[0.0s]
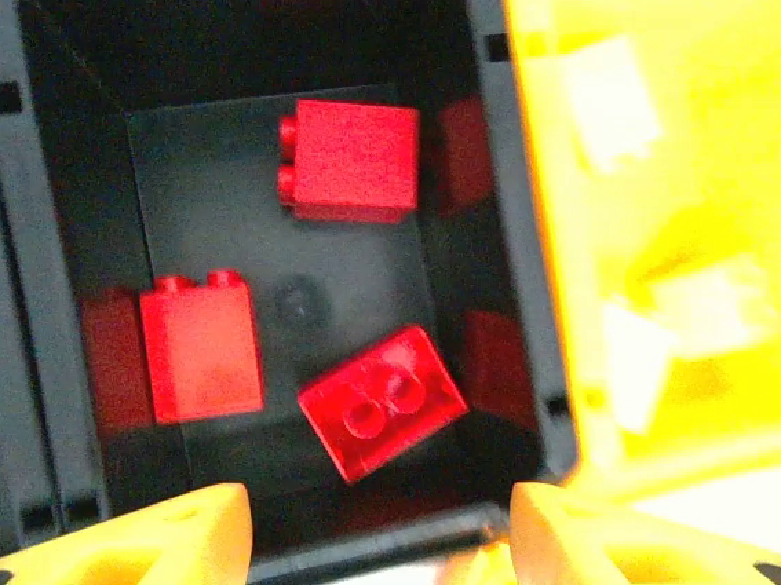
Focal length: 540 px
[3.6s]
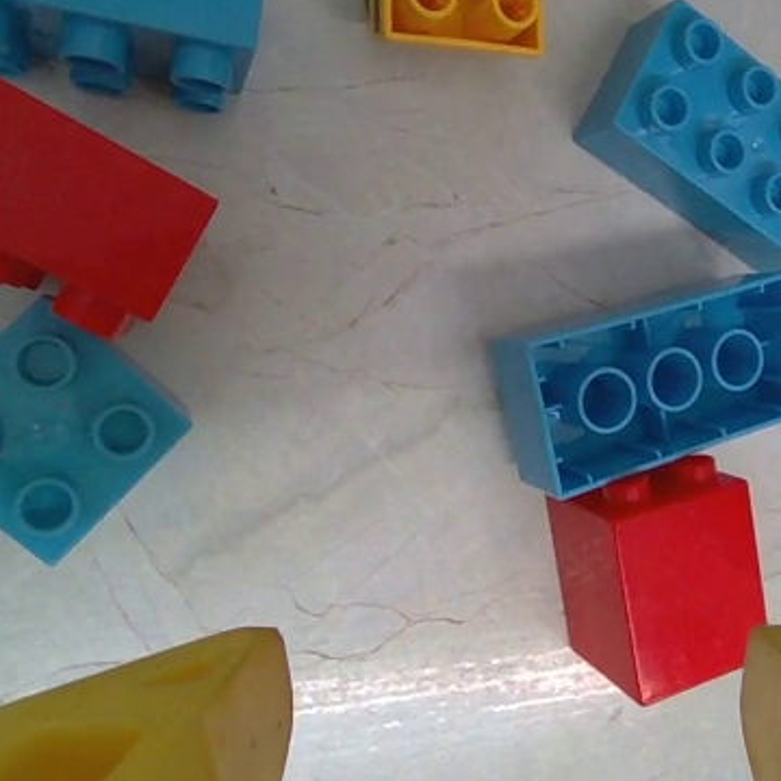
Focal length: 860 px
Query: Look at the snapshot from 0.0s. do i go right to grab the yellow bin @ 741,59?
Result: yes
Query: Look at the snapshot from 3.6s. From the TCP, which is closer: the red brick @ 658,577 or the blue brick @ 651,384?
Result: the red brick
